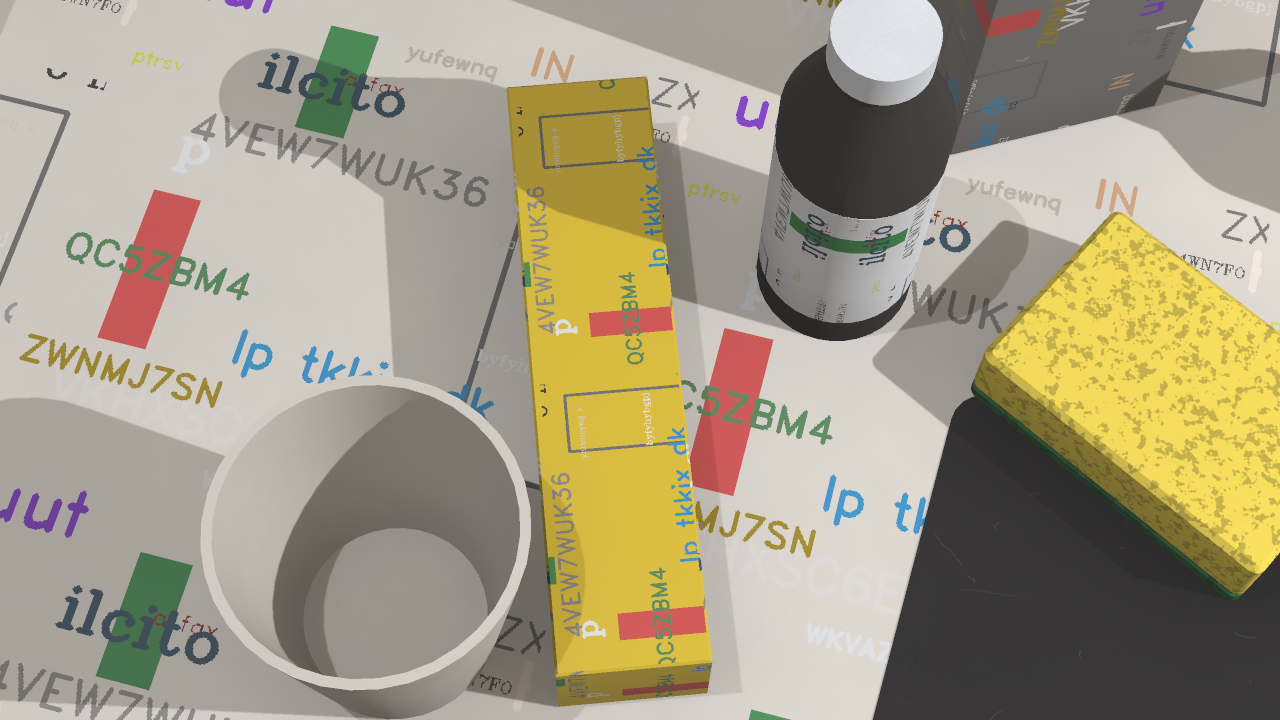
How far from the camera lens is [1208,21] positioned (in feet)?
2.501

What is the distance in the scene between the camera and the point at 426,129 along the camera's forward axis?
0.743m

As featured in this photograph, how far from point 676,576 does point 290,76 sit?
231 millimetres

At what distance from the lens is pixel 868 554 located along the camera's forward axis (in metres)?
0.688

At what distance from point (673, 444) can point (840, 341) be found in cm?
8.4

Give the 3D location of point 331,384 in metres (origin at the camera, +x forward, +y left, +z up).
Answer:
(0.610, 0.085, -0.007)

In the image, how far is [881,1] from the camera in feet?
1.929

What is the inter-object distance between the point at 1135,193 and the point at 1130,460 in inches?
4.42

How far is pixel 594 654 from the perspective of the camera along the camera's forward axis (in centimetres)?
63.5

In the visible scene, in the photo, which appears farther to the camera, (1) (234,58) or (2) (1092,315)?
(1) (234,58)

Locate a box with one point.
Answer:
(607,396)

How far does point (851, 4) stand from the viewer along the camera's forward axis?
0.588 m

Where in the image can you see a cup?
(369, 542)

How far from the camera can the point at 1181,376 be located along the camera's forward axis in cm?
67.7

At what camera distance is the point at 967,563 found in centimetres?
68.7

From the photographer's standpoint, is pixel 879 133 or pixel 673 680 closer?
pixel 879 133

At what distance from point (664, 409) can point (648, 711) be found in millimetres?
92

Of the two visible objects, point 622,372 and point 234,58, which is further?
point 234,58

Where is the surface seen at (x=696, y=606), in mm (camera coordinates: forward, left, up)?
(641, -16, -72)
